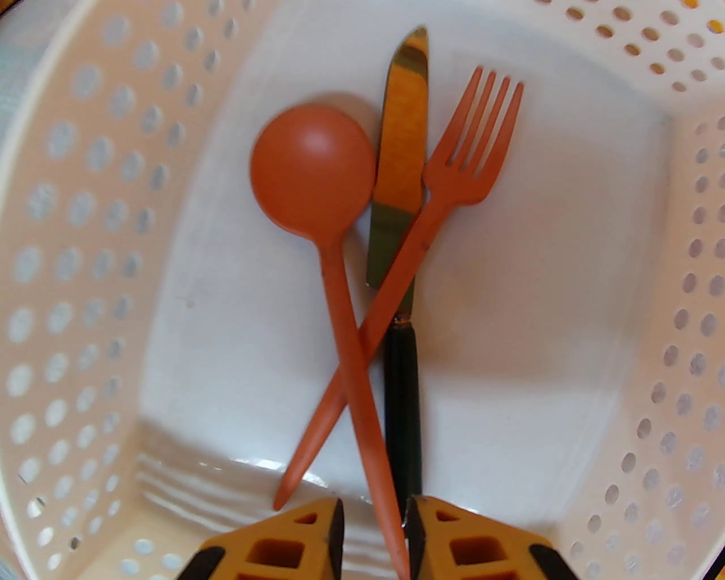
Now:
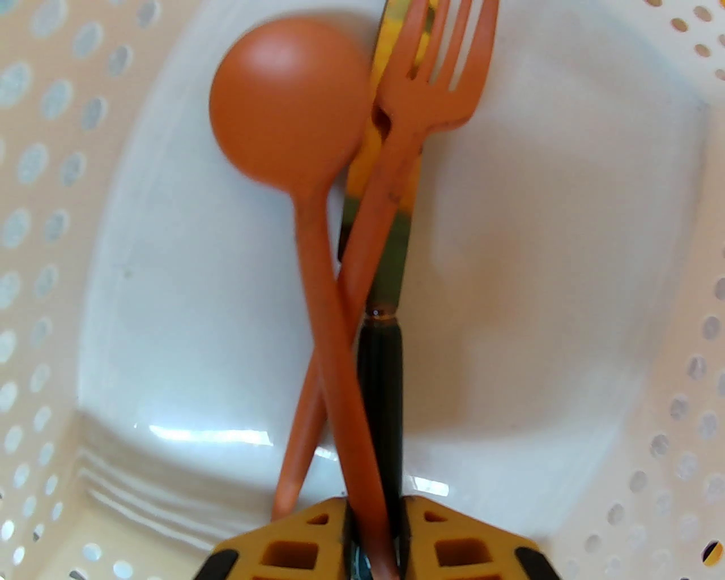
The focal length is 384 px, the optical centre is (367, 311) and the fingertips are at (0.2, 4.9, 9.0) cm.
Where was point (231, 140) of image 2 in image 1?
[267, 200]
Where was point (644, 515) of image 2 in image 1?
[635, 492]
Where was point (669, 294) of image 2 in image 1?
[643, 294]
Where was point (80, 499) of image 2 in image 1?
[135, 501]
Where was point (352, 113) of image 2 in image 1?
[362, 183]
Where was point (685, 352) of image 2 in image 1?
[662, 342]
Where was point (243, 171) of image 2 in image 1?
[278, 224]
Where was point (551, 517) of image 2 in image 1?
[555, 502]
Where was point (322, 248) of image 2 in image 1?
[342, 284]
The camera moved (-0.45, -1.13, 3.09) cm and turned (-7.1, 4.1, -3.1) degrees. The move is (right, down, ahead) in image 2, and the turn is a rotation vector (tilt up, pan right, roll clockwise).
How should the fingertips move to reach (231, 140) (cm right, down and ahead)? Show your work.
Same point in image 1: (267, 200)
Lens distortion: too large to triangulate
Depth by eye ~ 7.2 cm
Right of the camera ~ -2.9 cm
Down from the camera ~ -3.7 cm
From the fingertips = (right, down, depth) - fingertips = (-2.9, -3.7, 7.2) - (0.2, 4.9, 9.0) = (-3.1, -8.6, -1.8) cm
Between the fingers? no
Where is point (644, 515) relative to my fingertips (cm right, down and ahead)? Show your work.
Same point in image 1: (635, 492)
Lens distortion: too large to triangulate
Depth by eye ~ 9.3 cm
Right of the camera ~ 10.2 cm
Down from the camera ~ 7.5 cm
From the fingertips = (right, down, depth) - fingertips = (10.2, 7.5, 9.3) - (0.2, 4.9, 9.0) = (10.0, 2.6, 0.3) cm
Between the fingers? no
